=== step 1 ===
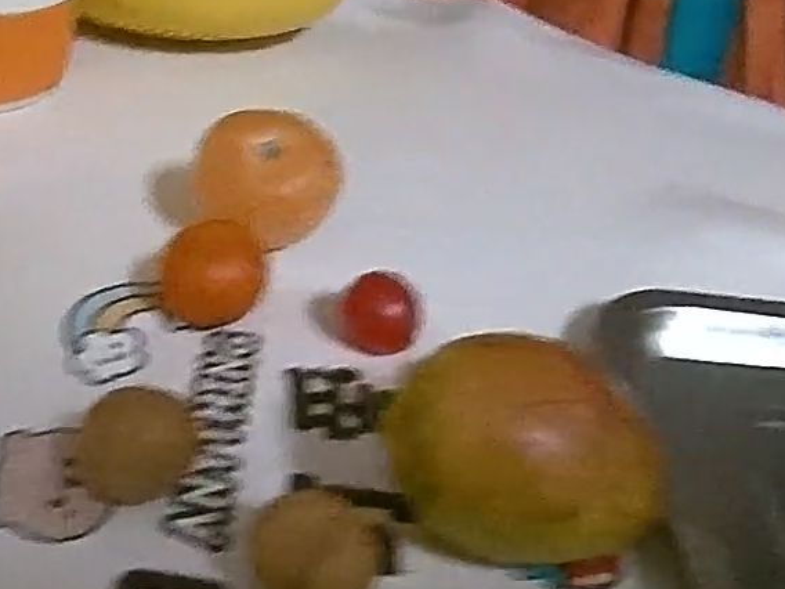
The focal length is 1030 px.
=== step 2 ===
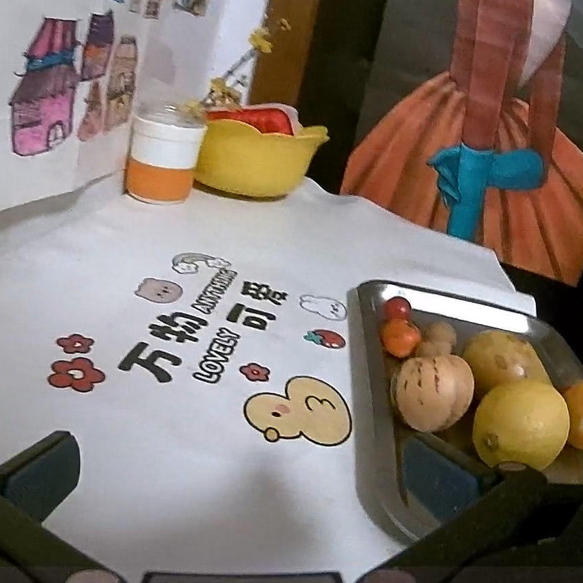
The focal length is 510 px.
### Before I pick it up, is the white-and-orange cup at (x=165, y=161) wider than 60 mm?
yes

